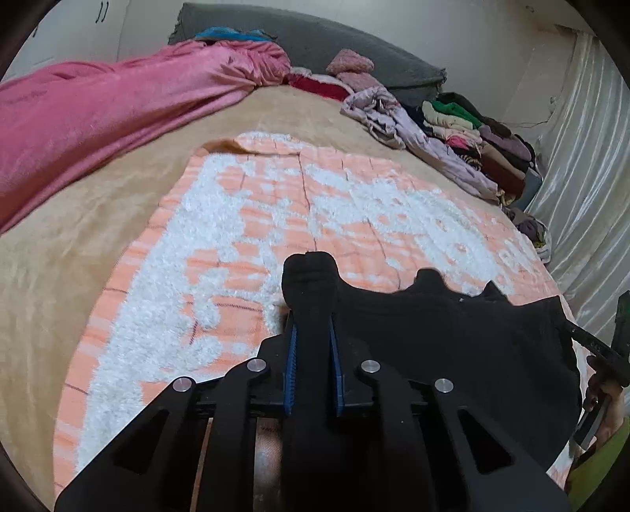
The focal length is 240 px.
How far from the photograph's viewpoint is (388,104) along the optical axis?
805 millimetres

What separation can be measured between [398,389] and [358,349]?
0.085 feet

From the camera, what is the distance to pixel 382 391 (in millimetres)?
63

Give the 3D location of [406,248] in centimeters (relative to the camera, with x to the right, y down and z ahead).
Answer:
(11.0, -1.2, 26.8)

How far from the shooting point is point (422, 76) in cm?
134.8

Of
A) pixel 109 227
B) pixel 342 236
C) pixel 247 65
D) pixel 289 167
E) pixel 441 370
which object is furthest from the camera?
pixel 247 65

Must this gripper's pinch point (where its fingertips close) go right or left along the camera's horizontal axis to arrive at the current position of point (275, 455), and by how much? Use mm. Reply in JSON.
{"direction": "left", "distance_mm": 19}

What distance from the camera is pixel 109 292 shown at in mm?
122

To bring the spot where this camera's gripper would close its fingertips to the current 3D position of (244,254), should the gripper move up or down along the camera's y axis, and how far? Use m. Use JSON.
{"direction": "up", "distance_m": 0.039}

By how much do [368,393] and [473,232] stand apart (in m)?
0.440

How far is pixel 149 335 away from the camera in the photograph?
117 millimetres

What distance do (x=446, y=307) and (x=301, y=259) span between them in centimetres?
12.7

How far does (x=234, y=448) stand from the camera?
1.68 inches

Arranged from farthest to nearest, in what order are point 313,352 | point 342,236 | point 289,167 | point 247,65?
1. point 247,65
2. point 289,167
3. point 342,236
4. point 313,352

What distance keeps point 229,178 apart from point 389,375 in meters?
0.264

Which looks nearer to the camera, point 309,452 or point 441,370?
point 309,452

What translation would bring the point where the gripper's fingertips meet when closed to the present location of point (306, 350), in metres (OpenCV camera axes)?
(-0.002, 0.006, -0.028)

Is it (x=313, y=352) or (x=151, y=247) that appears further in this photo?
(x=151, y=247)

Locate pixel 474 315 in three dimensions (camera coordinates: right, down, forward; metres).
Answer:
(0.150, 0.052, 0.184)

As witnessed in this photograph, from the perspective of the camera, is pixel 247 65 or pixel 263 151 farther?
pixel 247 65

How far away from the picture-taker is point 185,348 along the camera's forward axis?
12.1 centimetres

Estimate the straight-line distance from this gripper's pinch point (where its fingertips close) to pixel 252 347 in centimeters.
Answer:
4.1

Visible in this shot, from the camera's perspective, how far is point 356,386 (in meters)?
0.069

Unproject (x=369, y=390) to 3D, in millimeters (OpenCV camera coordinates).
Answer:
(18, 42, 67)

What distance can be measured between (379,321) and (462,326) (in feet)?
0.267

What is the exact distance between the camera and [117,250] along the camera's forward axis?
147mm

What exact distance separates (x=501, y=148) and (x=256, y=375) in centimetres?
200.6
